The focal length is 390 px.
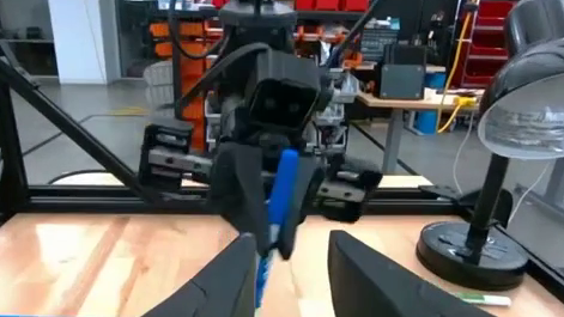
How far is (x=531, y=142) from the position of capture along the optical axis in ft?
1.35

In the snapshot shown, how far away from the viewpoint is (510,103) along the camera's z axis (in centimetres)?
39.3

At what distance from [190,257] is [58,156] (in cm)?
319.9

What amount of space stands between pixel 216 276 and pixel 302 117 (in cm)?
23.1

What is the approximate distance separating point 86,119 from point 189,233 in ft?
13.09

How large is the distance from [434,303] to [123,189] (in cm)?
63.2

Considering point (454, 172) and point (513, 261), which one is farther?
point (454, 172)

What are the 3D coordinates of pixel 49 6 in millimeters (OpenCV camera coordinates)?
(-3035, -1986, 4931)

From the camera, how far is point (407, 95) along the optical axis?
223.2 cm

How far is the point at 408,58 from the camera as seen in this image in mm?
2244

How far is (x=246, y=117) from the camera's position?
29.5 cm

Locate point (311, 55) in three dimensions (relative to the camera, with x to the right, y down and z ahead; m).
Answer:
(0.155, -0.549, 2.137)

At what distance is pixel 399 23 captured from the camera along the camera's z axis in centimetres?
426.1

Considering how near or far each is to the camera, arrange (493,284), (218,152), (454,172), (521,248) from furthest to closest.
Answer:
(454,172), (521,248), (493,284), (218,152)

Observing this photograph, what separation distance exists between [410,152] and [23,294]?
3.55 metres

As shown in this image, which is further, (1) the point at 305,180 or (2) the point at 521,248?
(2) the point at 521,248

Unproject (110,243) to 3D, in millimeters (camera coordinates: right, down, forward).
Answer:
(-237, 117, 513)

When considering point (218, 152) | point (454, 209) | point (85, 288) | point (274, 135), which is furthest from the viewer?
point (454, 209)

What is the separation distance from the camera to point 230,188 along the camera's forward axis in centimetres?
27.1

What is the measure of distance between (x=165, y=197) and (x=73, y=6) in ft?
17.92

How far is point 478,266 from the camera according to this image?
46.6cm

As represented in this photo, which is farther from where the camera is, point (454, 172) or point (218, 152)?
point (454, 172)

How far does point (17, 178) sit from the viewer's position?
564 mm
